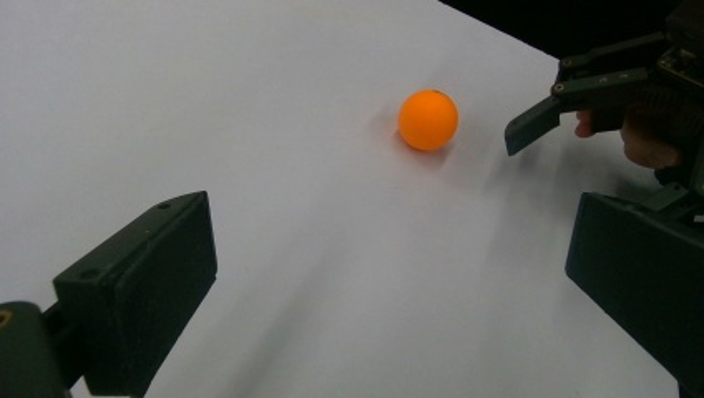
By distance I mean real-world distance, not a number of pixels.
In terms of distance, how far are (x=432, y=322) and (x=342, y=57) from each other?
218 mm

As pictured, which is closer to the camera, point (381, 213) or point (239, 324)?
point (239, 324)

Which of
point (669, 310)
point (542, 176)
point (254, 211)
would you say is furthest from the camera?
point (542, 176)

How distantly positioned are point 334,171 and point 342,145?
0.080 feet

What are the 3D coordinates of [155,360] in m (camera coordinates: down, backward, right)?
(0.031, -0.068, -0.037)

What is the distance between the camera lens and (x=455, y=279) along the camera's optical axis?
0.201m

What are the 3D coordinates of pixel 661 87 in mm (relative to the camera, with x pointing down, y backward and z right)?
(-63, -202, 176)

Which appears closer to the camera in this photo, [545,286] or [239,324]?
[239,324]

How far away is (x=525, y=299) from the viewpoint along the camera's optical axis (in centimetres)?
20.4

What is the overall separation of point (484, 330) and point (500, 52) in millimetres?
290

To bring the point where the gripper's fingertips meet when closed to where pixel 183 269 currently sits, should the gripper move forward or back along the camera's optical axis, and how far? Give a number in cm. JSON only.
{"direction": "back", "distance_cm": 3.4}

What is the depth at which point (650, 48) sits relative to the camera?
21.3 centimetres

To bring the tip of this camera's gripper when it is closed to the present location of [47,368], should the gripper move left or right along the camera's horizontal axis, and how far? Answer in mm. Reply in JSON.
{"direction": "left", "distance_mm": 50}

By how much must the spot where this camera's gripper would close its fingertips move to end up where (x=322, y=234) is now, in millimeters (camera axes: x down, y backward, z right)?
(13, -85, -26)

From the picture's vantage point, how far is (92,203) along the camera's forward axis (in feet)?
0.580

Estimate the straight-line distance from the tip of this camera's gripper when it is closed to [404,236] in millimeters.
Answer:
100

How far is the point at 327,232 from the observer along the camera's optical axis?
0.651 feet

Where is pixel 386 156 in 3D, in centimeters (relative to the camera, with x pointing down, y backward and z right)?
(-2.8, -24.2, 2.4)

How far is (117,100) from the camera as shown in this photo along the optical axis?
0.709ft

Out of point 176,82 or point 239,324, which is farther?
point 176,82

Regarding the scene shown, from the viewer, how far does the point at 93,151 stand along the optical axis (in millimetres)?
193

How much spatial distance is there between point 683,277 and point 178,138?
0.734 feet

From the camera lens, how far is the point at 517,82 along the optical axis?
33.7 centimetres

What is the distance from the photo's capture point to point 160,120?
21.5 centimetres

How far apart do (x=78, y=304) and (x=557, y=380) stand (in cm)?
20.7

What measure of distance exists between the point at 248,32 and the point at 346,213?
179 millimetres

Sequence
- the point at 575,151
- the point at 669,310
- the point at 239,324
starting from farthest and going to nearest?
the point at 575,151 → the point at 239,324 → the point at 669,310
